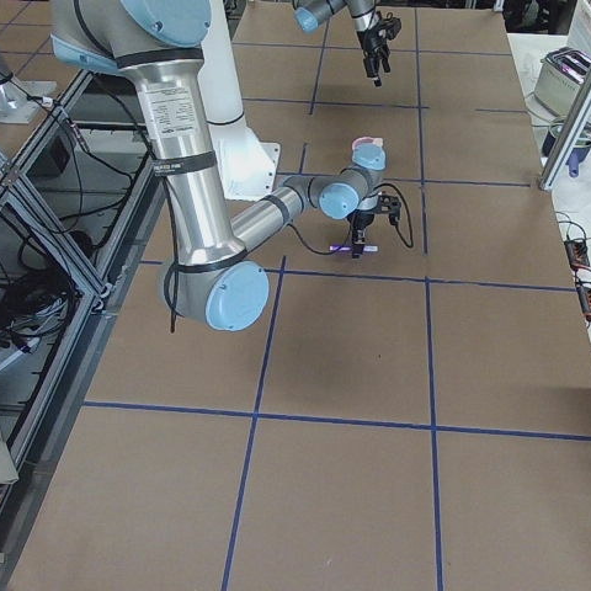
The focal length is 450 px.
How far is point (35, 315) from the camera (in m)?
1.990
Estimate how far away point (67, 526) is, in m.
0.895
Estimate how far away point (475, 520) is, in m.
0.903
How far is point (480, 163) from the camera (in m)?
1.519
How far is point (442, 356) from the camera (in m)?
1.106
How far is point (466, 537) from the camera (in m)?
0.887
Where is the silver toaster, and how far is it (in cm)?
(563, 72), 175.3 cm
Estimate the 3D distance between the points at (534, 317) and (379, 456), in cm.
54.4
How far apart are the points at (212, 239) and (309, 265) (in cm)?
57.8
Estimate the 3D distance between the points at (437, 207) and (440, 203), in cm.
1.8
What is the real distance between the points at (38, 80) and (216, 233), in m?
1.669
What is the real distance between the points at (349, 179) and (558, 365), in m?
0.666
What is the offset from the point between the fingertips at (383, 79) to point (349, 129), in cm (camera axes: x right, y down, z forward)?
-11.4, 13.5, 10.0
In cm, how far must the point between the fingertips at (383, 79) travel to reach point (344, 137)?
22.7
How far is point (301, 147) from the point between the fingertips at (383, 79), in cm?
35.5
